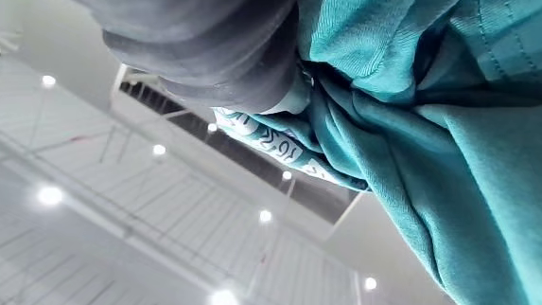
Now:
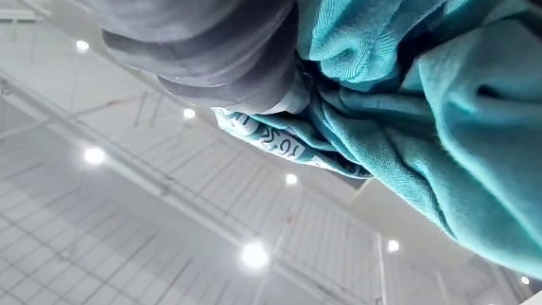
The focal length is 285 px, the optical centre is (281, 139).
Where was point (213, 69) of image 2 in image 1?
on the gripper
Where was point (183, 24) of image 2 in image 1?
on the gripper
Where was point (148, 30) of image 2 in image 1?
on the gripper
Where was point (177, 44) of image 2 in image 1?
on the gripper
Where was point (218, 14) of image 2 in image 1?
on the gripper
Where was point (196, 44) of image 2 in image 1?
on the gripper
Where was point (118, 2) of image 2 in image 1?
on the gripper
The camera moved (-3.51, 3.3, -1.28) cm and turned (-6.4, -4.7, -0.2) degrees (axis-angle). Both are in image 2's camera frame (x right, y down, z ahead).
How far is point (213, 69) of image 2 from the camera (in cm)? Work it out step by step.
Match in image 1: it moves with the camera, so can't triangulate
Estimated depth ~ 5.9 cm
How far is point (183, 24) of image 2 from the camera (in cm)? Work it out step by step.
Match in image 1: it moves with the camera, so can't triangulate
Estimated depth ~ 4.7 cm
